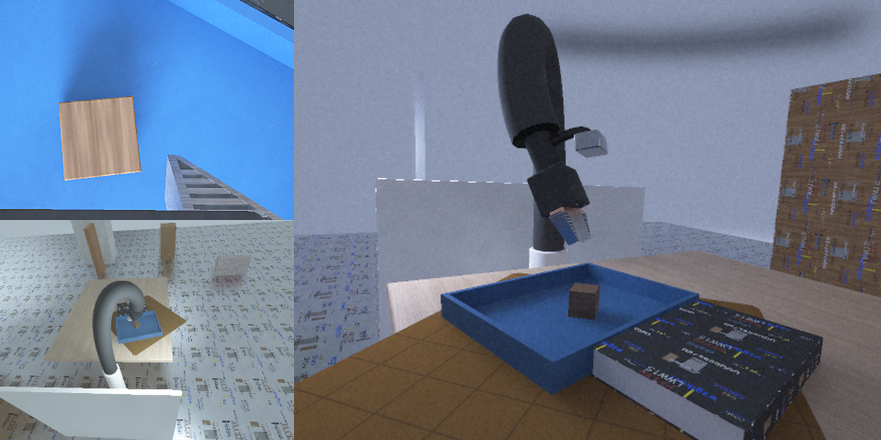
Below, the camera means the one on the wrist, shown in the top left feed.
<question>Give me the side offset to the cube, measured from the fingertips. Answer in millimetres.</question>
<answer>That's 5 millimeters right.</answer>
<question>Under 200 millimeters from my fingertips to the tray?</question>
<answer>Yes.</answer>
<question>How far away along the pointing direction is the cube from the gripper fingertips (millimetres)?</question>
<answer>61 millimeters forward.</answer>
